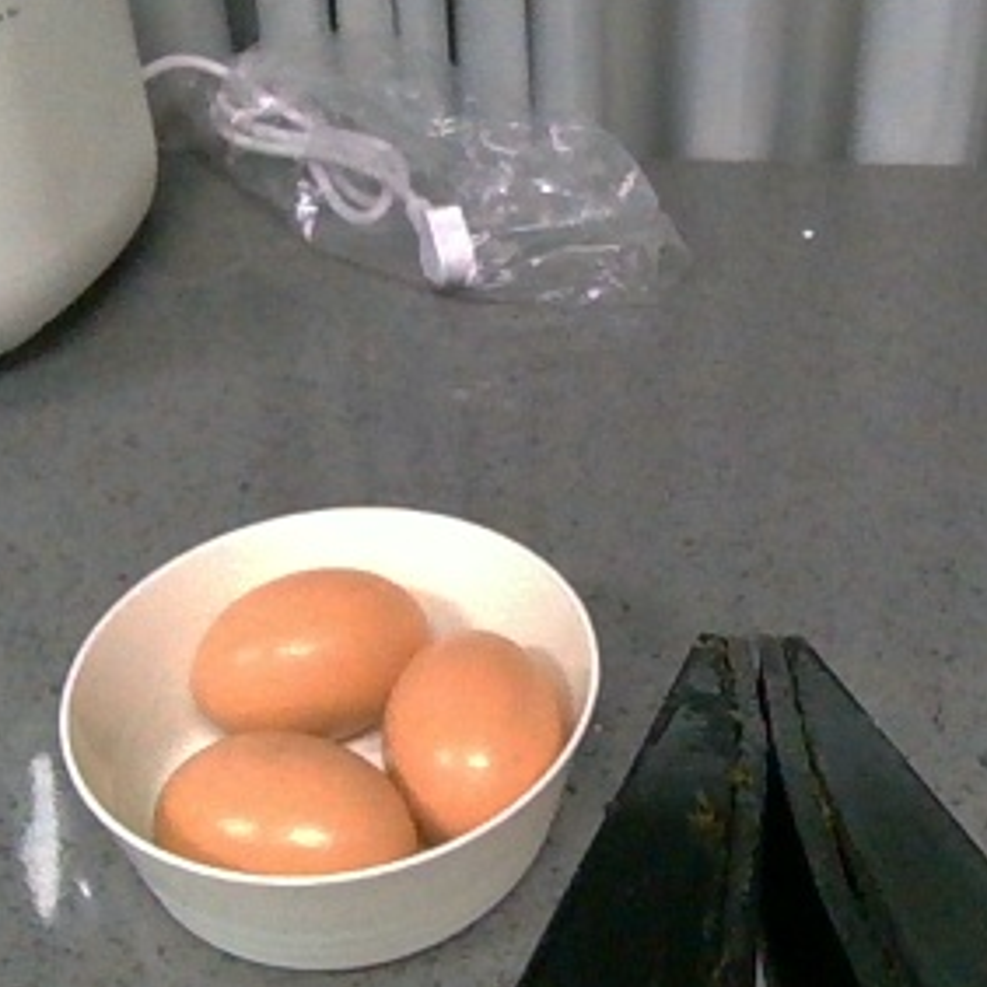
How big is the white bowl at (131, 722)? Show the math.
Real size ~ 11.7 cm
Edges: (141, 875), (552, 567)
Size in pixels = sqrt((552 - 141)**2 + (875 - 567)**2) = 514 px
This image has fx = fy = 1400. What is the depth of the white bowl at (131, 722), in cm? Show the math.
Distance = focal length * real size / size in pixels = 1400 * 11.7 / 514 = 31.9 cm
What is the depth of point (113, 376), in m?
0.516
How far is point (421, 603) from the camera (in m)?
0.363
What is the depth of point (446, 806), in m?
0.300
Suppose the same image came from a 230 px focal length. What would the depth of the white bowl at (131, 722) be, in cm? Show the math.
Distance = focal length * real size / size in pixels = 230 * 11.7 / 514 = 5.2 cm
